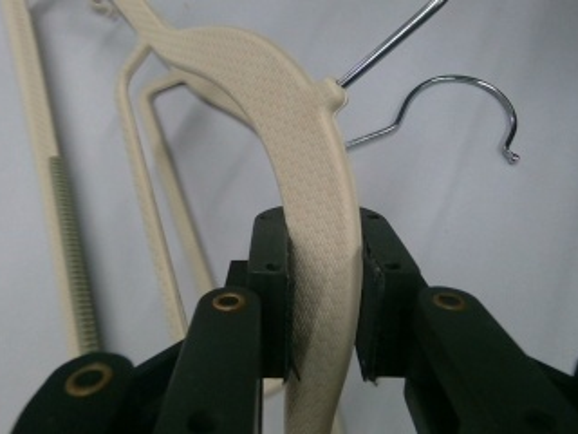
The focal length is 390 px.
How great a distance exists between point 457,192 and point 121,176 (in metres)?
0.145

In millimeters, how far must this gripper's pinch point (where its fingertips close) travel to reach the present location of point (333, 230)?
30

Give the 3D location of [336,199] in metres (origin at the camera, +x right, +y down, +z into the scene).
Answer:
(0.010, -0.004, 0.083)

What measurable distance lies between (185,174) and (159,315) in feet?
0.203

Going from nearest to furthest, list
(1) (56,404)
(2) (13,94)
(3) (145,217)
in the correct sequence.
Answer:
(1) (56,404) → (3) (145,217) → (2) (13,94)

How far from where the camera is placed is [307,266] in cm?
8.7

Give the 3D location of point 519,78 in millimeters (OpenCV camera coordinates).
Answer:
(100, -60, 173)

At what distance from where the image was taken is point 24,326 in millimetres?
155

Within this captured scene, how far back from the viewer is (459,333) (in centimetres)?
6.2

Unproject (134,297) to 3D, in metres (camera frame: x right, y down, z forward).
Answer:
(-0.062, 0.032, 0.155)

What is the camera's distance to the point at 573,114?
0.164 m

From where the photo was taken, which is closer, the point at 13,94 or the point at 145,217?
the point at 145,217

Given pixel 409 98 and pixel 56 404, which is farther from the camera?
pixel 409 98

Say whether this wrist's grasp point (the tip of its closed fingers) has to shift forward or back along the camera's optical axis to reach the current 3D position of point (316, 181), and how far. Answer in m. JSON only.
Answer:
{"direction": "back", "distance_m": 0.029}

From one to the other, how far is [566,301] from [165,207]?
0.514 feet

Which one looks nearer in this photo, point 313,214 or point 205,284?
point 313,214

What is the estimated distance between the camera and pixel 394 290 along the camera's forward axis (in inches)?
2.96

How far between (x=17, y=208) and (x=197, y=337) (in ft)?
0.534

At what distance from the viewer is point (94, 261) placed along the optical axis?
0.534ft

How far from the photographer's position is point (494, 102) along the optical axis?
17.0 centimetres

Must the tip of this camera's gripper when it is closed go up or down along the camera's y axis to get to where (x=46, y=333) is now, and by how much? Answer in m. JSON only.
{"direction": "down", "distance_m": 0.039}

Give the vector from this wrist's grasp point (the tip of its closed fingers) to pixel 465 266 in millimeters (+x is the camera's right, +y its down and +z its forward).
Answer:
(59, 11, 32)

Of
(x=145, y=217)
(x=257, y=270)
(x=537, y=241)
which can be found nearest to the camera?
(x=257, y=270)

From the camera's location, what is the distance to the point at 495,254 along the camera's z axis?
0.146 meters

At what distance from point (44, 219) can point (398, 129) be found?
0.163m

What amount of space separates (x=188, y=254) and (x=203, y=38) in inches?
3.49

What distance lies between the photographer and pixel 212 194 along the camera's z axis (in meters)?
0.169
